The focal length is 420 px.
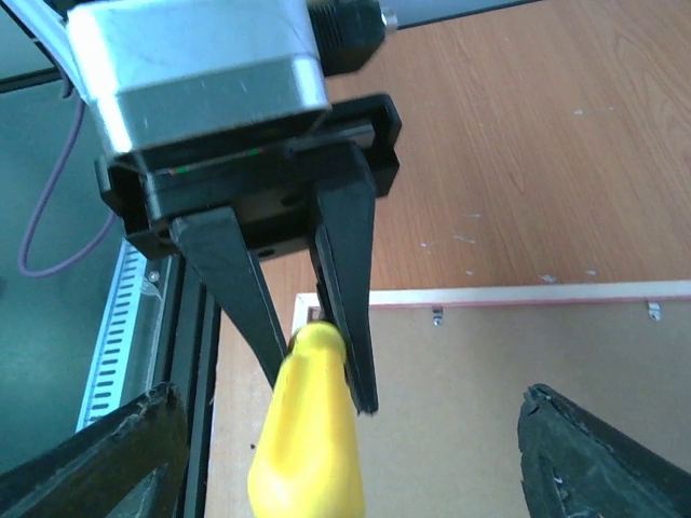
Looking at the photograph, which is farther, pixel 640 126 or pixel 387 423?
pixel 640 126

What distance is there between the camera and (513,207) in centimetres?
43.3

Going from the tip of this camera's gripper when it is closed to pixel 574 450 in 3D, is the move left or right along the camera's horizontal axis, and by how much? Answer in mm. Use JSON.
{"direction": "right", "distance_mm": 37}

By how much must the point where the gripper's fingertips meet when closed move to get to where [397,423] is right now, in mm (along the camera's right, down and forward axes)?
(42, 103, 248)

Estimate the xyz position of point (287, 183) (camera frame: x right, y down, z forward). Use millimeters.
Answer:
(-18, -23, 133)

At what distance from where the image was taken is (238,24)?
76 millimetres

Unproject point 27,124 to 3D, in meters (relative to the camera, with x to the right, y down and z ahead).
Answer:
(-0.501, -0.209, 0.659)

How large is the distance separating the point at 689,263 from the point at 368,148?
36.7cm

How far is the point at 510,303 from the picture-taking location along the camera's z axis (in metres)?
0.379

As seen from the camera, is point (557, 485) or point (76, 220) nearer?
point (557, 485)

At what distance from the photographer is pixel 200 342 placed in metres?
0.427

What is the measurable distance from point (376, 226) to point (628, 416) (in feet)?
0.901

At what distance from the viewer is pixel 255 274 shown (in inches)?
5.19

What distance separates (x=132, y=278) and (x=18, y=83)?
51.2 cm

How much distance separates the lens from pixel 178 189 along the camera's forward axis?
0.128 m

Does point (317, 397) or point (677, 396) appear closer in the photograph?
point (317, 397)

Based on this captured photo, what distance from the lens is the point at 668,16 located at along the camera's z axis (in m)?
0.528

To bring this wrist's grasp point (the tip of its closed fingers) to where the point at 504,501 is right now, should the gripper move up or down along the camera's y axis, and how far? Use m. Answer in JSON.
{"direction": "down", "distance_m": 0.145}

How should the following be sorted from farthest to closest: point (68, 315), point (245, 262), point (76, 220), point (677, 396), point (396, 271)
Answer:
1. point (76, 220)
2. point (68, 315)
3. point (396, 271)
4. point (677, 396)
5. point (245, 262)

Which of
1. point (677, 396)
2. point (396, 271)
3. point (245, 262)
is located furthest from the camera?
point (396, 271)

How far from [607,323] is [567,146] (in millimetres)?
206

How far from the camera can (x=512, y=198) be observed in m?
0.439

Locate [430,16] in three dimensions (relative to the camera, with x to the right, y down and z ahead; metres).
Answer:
(0.138, -0.389, 0.678)

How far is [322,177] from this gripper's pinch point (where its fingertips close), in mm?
71

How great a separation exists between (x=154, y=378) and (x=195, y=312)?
7.4 centimetres

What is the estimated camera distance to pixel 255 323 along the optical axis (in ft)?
0.435

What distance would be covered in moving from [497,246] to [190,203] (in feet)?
1.143
